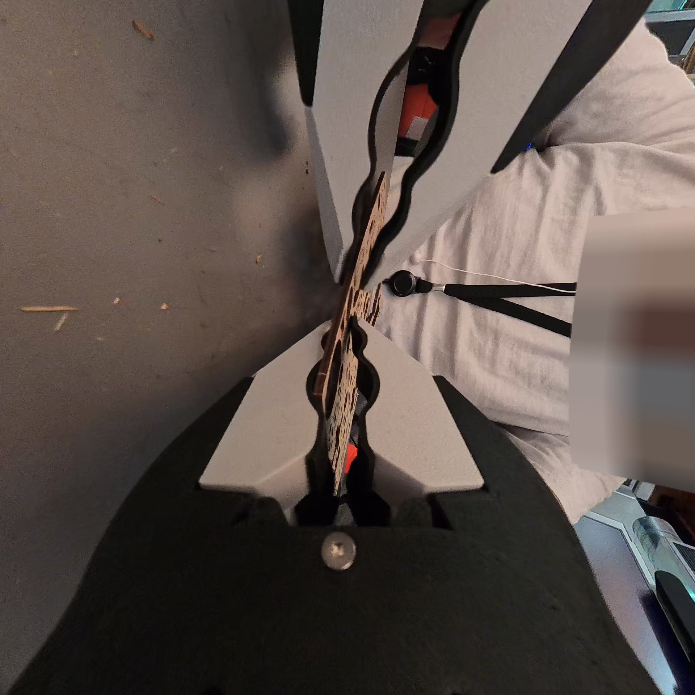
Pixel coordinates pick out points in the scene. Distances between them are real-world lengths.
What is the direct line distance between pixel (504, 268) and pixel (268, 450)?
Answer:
35 centimetres
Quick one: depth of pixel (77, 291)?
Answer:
7 centimetres
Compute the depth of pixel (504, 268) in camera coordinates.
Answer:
33 centimetres
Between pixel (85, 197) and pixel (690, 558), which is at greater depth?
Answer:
pixel (690, 558)
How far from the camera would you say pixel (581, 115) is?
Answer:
31 centimetres
